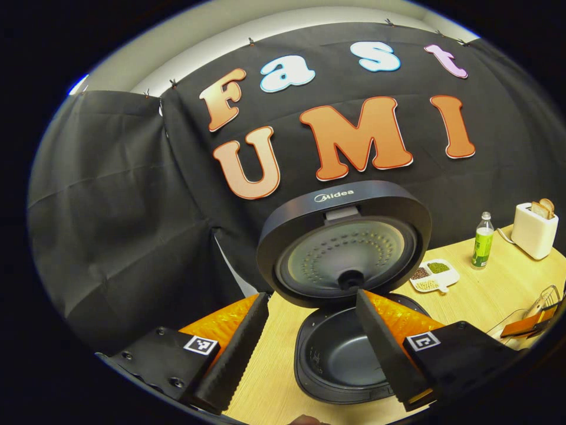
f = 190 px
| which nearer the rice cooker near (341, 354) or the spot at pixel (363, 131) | the rice cooker near (341, 354) |
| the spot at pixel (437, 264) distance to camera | 46.4 centimeters |
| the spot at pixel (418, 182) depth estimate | 54.1 centimeters |
